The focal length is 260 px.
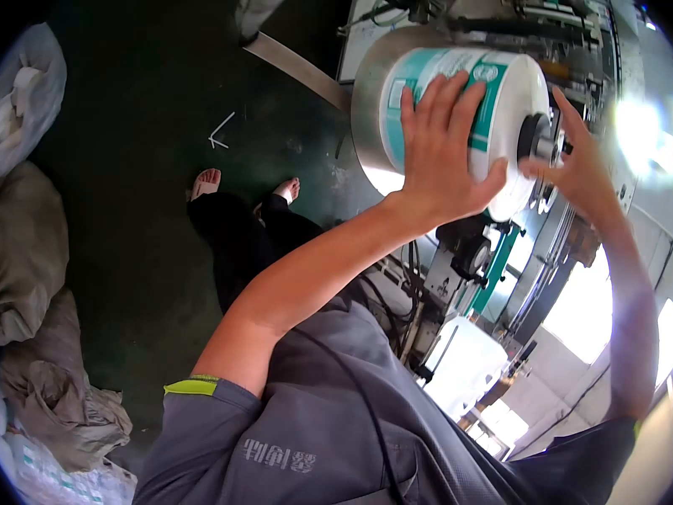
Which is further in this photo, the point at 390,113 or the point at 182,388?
the point at 390,113

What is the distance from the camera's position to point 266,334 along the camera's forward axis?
10.81 inches

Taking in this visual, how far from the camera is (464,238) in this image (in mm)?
800

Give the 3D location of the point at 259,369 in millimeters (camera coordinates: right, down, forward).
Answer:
(-79, 118, 237)

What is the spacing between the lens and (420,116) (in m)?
0.24

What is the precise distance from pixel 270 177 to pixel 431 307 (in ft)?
3.24

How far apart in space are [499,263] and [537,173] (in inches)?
32.90

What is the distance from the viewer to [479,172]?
0.23 meters

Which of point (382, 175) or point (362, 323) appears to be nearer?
point (382, 175)

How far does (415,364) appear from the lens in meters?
1.17

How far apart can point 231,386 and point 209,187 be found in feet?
3.52

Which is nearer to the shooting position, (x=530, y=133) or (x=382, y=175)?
(x=530, y=133)

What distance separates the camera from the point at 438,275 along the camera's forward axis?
3.406 ft

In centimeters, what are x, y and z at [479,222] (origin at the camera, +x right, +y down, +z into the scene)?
(52.0, -11.7, 83.9)

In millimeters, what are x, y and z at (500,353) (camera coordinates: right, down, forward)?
(720, 433, 907)

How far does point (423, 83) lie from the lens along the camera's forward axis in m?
0.26

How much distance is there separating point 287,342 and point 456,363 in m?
1.02

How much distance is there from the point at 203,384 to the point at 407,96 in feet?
1.23

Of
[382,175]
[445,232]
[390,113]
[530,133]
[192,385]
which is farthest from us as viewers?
[445,232]

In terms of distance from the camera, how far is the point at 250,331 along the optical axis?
259mm

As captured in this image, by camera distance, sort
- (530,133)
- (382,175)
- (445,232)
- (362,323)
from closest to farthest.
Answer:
(530,133) → (382,175) → (362,323) → (445,232)

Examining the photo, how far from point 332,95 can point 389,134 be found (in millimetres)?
97

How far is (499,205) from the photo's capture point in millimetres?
285
